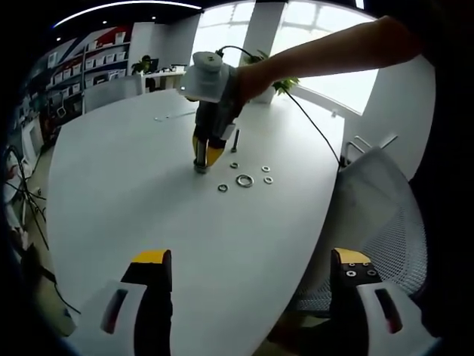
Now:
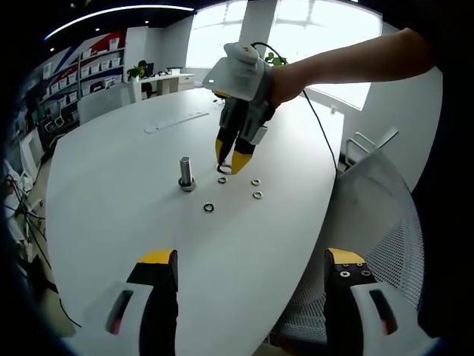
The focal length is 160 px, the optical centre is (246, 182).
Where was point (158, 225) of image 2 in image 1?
[155, 211]
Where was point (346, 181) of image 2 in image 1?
[344, 178]
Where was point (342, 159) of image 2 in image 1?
[342, 161]
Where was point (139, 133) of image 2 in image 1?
[140, 124]
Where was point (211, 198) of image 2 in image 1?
[209, 186]
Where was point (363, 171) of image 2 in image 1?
[361, 168]
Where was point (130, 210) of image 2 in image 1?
[127, 195]
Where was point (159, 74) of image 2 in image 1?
[163, 70]
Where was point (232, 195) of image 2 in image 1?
[231, 185]
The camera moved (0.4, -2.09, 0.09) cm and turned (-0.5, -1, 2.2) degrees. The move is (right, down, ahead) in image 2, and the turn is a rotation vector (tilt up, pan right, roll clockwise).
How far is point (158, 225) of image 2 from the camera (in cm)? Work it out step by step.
Same point in image 1: (155, 211)
Lens distortion: too large to triangulate
Depth by eye ≈ 22.7 cm
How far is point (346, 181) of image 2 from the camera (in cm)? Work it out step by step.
Same point in image 1: (344, 178)
Lens distortion: too large to triangulate
Depth by eye ≈ 38.5 cm
